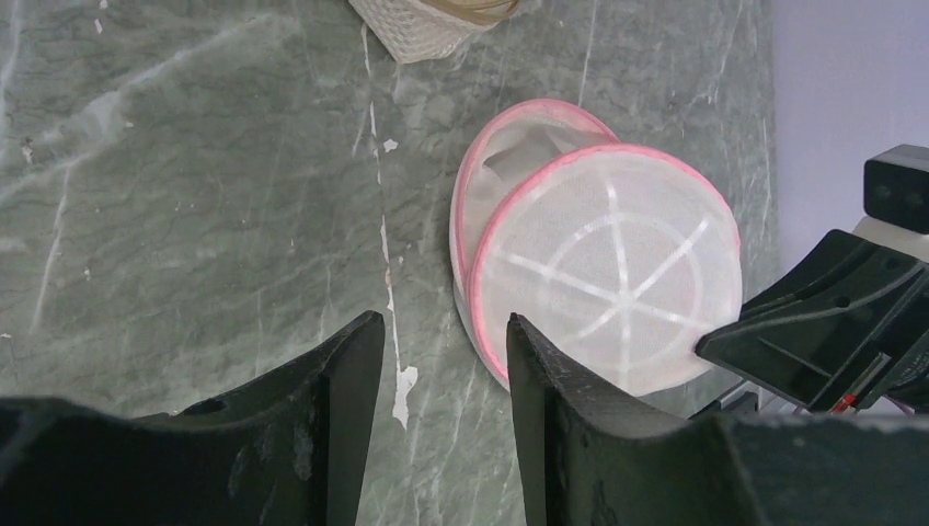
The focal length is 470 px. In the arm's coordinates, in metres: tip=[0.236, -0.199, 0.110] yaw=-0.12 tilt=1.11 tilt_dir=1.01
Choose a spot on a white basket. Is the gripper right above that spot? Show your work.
White basket: at (421, 32)
Spot straight below the gripper: (314, 310)
Gap right in the picture ≈ 0.035 m
Gap up in the picture ≈ 0.136 m
Picture right, in the arm's axes = (cos(yaw), sin(yaw)) = (cos(-0.12), sin(-0.12)) = (0.993, -0.120)
Picture up, in the arm's axes = (-sin(yaw), cos(yaw)) = (0.120, 0.993)
Move = gap right × picture right + gap up × picture up = 0.035 × (0.993, -0.120) + 0.136 × (0.120, 0.993) = (0.051, 0.131) m
Target = tip + move = (0.236, -0.199) + (0.051, 0.131) = (0.287, -0.068) m
Distance to move = √(0.051² + 0.131²) = 0.141 m
Lined up (within 0.02 m)? 0.141 ≥ 0.02, so no
